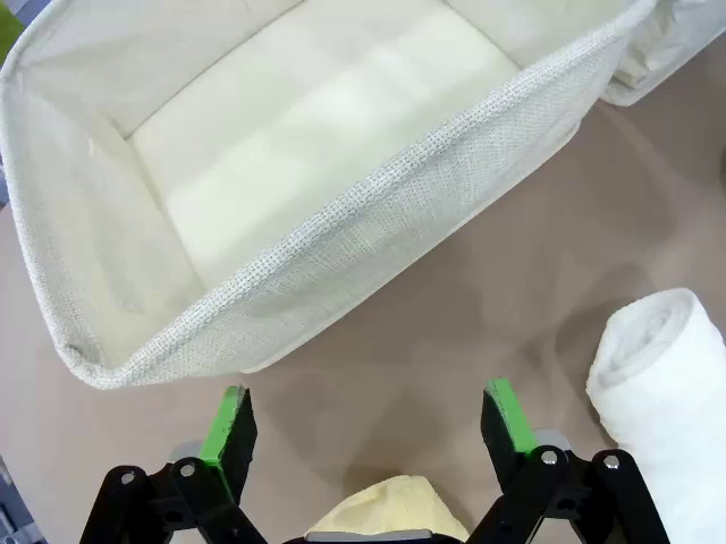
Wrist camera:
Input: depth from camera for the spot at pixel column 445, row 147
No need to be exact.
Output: 11 cm.
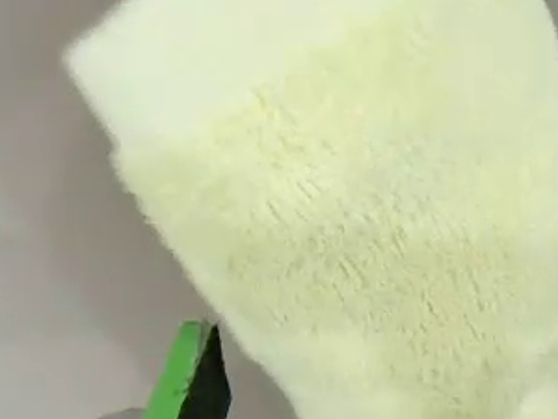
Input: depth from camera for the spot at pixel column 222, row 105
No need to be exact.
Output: 10 cm.
